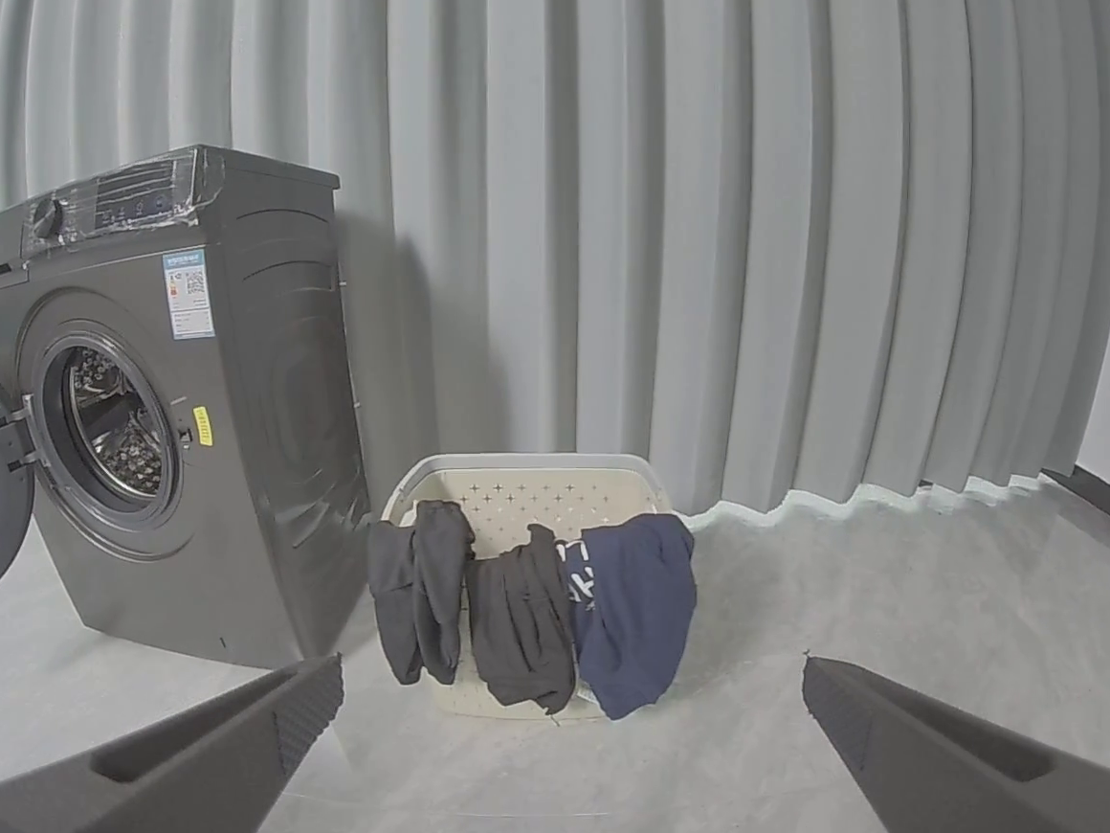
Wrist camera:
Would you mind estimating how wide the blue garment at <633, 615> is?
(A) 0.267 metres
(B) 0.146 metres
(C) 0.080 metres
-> (B) 0.146 metres
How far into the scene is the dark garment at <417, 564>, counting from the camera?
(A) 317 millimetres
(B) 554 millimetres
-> (B) 554 millimetres
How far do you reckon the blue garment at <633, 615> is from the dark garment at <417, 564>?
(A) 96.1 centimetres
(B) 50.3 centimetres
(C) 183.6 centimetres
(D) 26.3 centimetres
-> (D) 26.3 centimetres
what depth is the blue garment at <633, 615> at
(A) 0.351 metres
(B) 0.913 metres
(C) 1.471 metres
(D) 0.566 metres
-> (D) 0.566 metres
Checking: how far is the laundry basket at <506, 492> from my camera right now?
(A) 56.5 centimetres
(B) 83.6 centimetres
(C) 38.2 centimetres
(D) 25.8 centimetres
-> (B) 83.6 centimetres
